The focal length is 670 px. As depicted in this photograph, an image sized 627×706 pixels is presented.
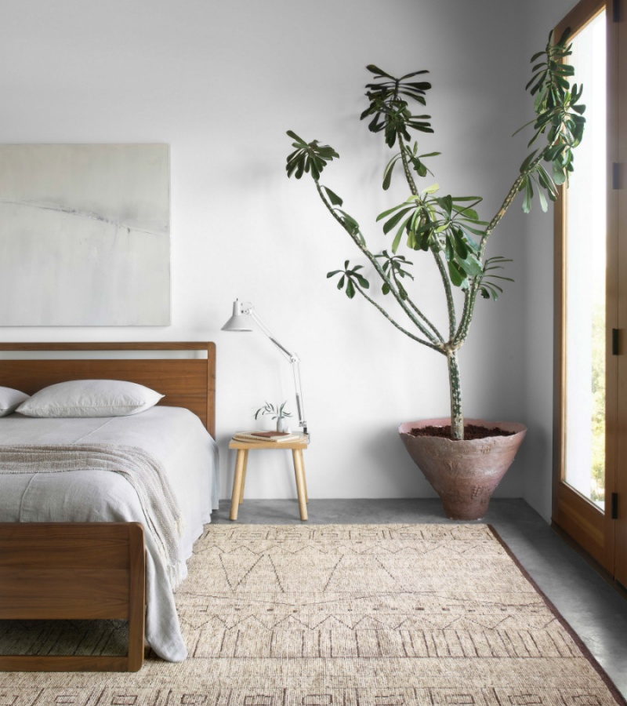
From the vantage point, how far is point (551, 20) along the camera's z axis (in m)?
3.20

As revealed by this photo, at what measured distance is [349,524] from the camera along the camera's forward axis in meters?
3.18

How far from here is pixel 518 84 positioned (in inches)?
141

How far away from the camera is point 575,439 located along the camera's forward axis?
2.96 meters

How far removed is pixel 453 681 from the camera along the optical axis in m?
1.79

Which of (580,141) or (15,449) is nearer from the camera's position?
(15,449)

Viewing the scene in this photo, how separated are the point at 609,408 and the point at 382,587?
1099 millimetres

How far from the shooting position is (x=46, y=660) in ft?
6.09

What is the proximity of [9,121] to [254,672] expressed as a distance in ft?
10.2

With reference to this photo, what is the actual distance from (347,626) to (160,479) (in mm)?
810

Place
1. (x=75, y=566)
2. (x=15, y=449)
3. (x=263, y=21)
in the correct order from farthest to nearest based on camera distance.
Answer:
(x=263, y=21), (x=15, y=449), (x=75, y=566)

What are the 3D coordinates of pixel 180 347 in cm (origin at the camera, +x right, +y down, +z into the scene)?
(-71, -3, 356)

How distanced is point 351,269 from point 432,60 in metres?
1.20

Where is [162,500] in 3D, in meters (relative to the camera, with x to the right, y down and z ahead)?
(-0.52, 0.51, 2.29)

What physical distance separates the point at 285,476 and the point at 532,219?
1.89m

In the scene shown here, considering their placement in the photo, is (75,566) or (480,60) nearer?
(75,566)

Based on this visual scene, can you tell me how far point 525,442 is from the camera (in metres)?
3.61

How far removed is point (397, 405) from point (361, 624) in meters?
1.67

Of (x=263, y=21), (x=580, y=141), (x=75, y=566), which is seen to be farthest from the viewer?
(x=263, y=21)

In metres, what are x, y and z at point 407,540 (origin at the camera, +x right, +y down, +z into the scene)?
(0.41, 0.82, 2.92)

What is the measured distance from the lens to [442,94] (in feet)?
11.8

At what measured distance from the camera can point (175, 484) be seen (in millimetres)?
2533

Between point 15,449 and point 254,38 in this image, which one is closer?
point 15,449
